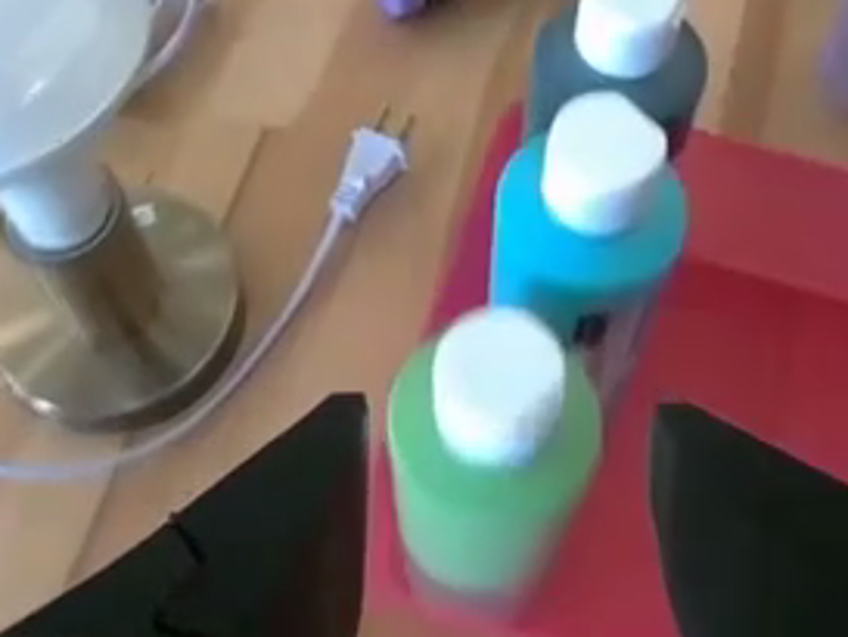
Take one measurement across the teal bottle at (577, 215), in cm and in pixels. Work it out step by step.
Real span ≈ 4.7 cm
Endpoints: (514, 162), (659, 284)
Span in the image = √((659 − 514)² + (284 − 162)²) = 189 px
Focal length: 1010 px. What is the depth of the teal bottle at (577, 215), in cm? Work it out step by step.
Distance = focal length × real span / span in the image = 1010 × 4.7 / 189 = 25.1 cm
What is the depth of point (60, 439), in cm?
37.2
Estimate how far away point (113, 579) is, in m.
0.07
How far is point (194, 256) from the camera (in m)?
0.39
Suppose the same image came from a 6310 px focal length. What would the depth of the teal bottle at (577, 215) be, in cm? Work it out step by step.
Distance = focal length × real span / span in the image = 6310 × 4.7 / 189 = 156.9 cm
